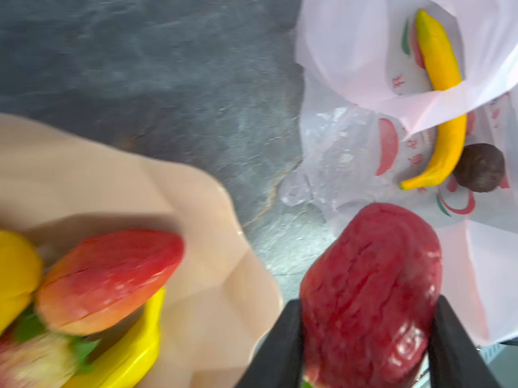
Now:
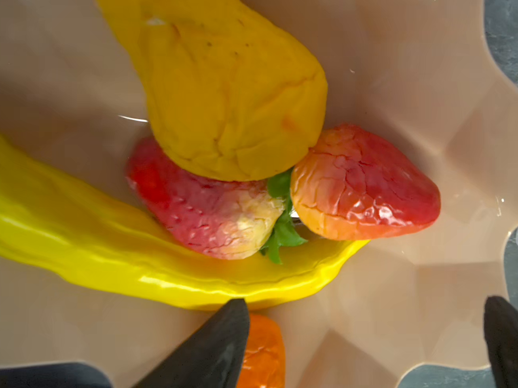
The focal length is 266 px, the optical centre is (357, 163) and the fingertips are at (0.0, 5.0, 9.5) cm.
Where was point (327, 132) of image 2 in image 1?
[48, 268]
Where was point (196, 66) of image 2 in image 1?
out of view
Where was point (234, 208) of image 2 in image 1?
[3, 369]
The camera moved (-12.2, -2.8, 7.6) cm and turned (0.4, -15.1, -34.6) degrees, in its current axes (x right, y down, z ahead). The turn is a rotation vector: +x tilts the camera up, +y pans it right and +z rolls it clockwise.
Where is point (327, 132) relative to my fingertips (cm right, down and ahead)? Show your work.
In image 1: (48, 268)
Lens distortion: small
Corrected for the turn = (48, 268) rotated by (-0.4, 15.1, 34.6) degrees = (171, 113)
Parallax in x = 171 - 327 = -156 px
Pixels from centre = 171 - 357 = -186 px
Depth = (focal length * move right - pixels from centre * move ahead) / parallax = (266 * (-12.2) - (-186) * 7.6) / (-156) = (-3245.2 - (-1413.6)) / (-156) = -1831.6 / (-156) = 11.7 cm
Right of the camera = (x - centre x) * depth / focal length = (327 - 357) * 11.7 / 266 = -1.3 cm
Down from the camera = (y - centre y) * depth / focal length = (132 - 163) * 11.7 / 266 = -1.4 cm
Offset = (right, down, depth) - fingertips = (-1.3, -1.4, 11.7) - (0.0, 5.0, 9.5) = (-1.3, -6.4, 2.2) cm
Is that point where the fingertips would close? no
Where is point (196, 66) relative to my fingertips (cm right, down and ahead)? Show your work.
In image 1: out of view, so can't triangulate
Depth ≈ 7.8 cm
Right of the camera ≈ -4.8 cm
Down from the camera ≈ -2.7 cm
Offset = (right, down, depth) - fingertips = (-4.8, -2.7, 7.8) - (0.0, 5.0, 9.5) = (-4.8, -7.7, -1.7) cm
Is that point where the fingertips would close? no
